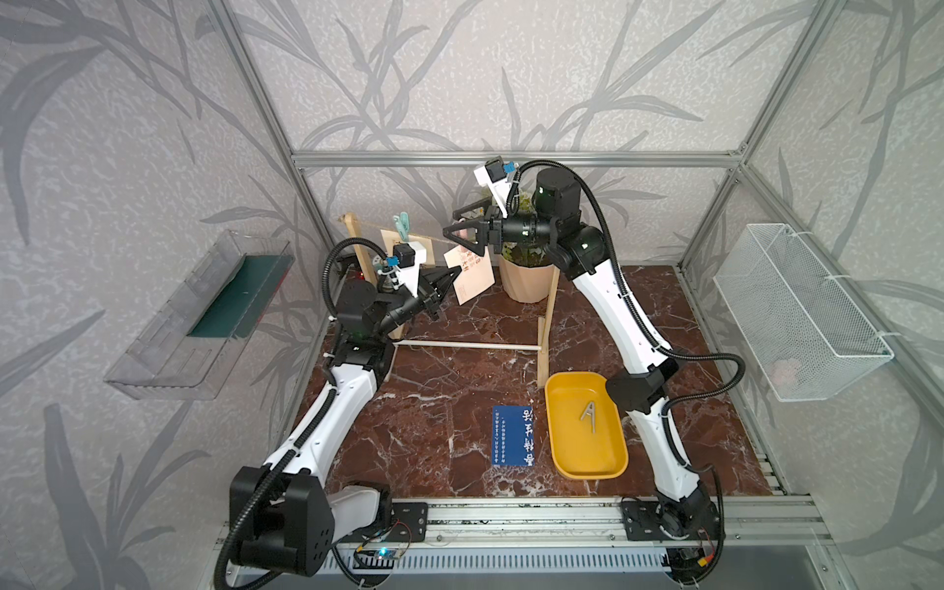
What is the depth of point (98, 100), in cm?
51.6
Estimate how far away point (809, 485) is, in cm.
78.3
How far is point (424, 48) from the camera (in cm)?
78.6
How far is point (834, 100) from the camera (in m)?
0.732
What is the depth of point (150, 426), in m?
0.597
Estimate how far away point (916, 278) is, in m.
0.588
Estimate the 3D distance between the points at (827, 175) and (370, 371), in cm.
96.8
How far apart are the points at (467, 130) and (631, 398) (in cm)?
73.8
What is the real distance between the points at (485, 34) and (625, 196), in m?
0.571
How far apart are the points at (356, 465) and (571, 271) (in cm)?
66.1
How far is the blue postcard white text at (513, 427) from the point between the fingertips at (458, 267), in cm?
43.4
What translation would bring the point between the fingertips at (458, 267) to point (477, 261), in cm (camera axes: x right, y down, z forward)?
3.4, -1.3, 2.1
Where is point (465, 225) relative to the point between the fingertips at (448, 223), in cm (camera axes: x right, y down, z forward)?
3.5, 1.4, -5.2
